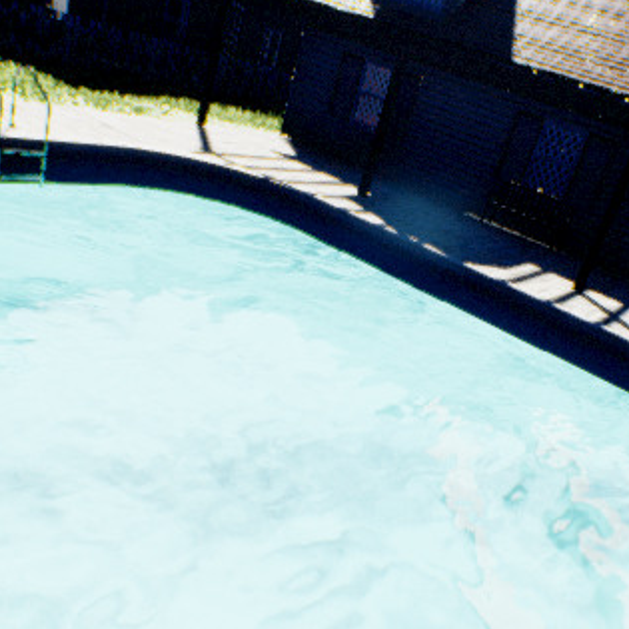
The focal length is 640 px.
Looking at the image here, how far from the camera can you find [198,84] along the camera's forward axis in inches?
846

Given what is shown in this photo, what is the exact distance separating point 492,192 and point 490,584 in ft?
31.3

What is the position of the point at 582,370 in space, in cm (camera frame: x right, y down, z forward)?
(404, 85, 916)

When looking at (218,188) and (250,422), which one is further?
(218,188)

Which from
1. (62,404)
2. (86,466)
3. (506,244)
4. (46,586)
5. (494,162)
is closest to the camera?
(46,586)

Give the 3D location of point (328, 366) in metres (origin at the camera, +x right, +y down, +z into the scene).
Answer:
(0.30, 0.93, 11.39)

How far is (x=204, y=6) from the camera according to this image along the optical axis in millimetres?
24132

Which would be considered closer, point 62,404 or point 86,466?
point 86,466

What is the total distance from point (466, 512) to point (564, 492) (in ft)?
4.44

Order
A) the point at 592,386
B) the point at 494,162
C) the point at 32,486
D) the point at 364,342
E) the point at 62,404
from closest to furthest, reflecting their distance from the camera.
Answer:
the point at 32,486 → the point at 62,404 → the point at 592,386 → the point at 364,342 → the point at 494,162

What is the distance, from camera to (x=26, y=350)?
953cm

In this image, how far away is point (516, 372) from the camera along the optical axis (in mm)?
9806

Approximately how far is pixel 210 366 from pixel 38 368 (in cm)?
239

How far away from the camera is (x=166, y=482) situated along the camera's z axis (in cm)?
763

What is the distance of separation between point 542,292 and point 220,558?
6400mm

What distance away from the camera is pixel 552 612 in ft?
21.8

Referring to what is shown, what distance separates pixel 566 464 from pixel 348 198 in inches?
258

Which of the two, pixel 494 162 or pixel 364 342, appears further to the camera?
pixel 494 162

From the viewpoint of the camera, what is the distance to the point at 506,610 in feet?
21.5

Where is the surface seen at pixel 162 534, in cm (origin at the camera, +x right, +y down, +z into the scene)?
(-153, 229, 687)

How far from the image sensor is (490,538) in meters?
7.60

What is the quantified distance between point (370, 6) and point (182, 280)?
8.62 m

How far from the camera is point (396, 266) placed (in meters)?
10.9
